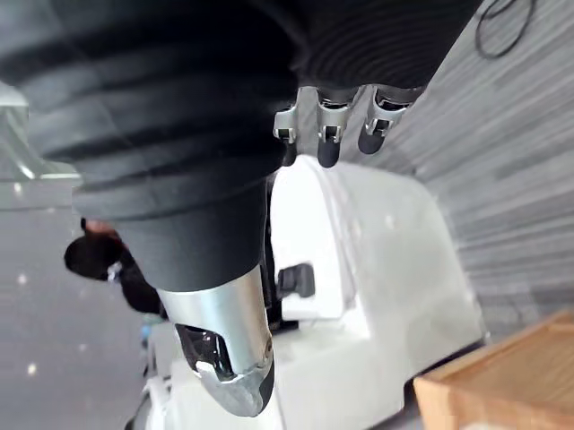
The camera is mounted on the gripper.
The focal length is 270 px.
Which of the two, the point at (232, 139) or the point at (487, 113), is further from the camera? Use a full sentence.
Seen from the camera, of the point at (232, 139) and the point at (487, 113) the further one is the point at (487, 113).
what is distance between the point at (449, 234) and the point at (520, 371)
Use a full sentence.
The direct distance between the point at (449, 234) and the point at (520, 371) works out to 487 mm.
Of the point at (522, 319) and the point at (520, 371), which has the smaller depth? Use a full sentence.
When the point at (522, 319) and the point at (520, 371) are compared by distance to the camera, the closer is the point at (520, 371).
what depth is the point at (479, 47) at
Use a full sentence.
Along the camera's viewing axis, the point at (479, 47) is 644 mm out.
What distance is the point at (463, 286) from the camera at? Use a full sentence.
The range from the camera to the point at (463, 286) is 721 mm.
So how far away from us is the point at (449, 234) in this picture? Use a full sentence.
Judging by eye, the point at (449, 234) is 766 mm from the camera.
